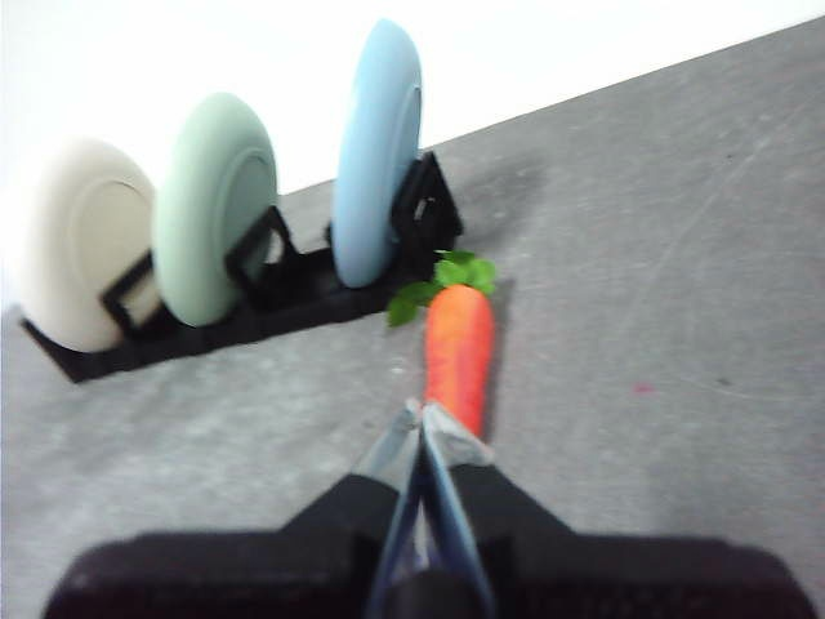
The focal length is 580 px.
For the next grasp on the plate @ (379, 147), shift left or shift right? I'd say left.
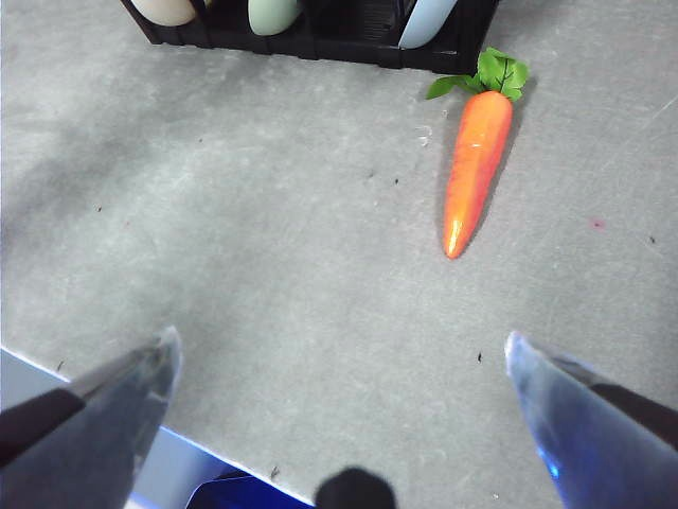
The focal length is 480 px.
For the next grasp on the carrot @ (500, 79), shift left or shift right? I'd say right.
